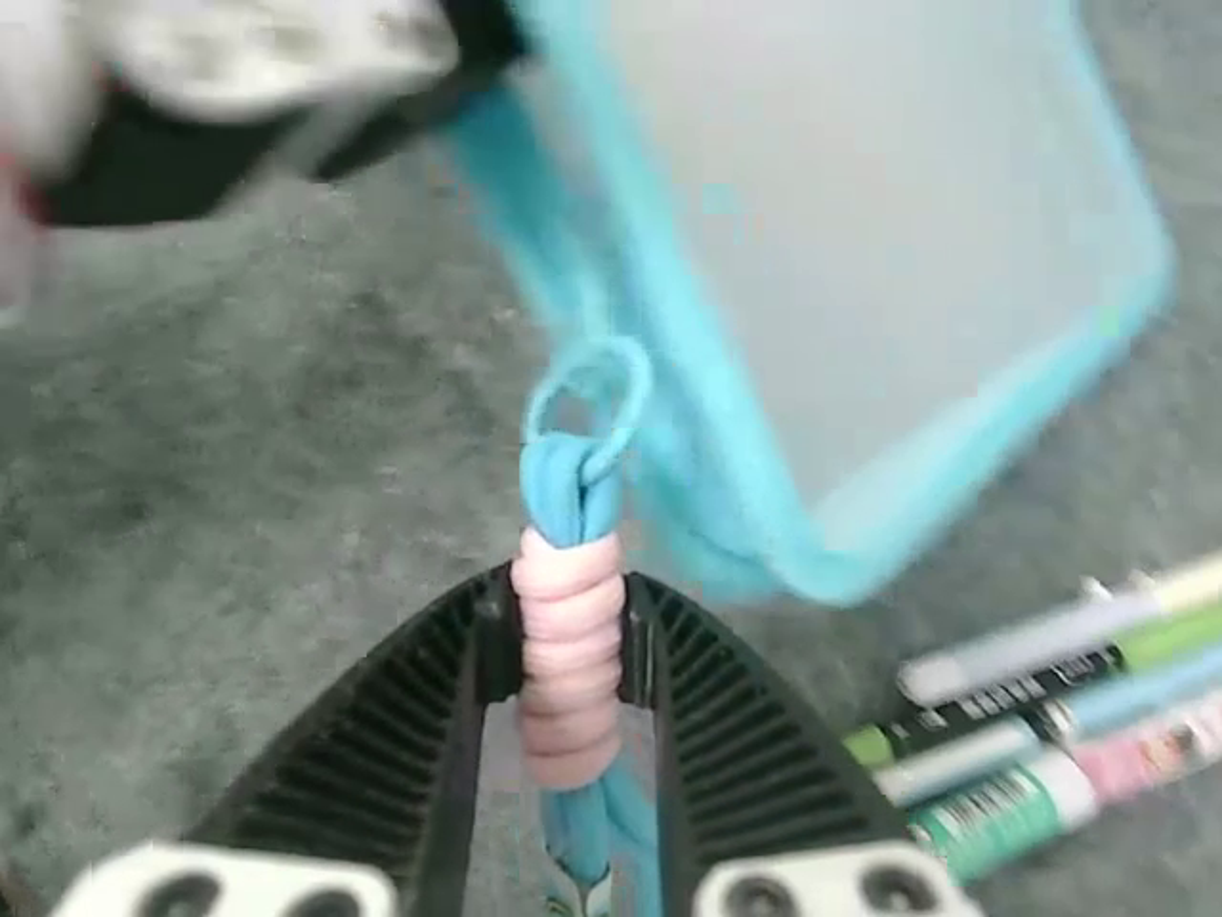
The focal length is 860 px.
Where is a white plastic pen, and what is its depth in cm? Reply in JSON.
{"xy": [1079, 625], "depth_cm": 26.1}
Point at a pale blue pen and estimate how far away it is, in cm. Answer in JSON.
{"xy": [1110, 705], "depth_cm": 25.3}
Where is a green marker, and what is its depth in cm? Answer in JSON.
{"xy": [1152, 644], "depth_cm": 26.2}
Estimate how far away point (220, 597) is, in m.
0.219
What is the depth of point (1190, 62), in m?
0.299
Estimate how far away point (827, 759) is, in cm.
9.2
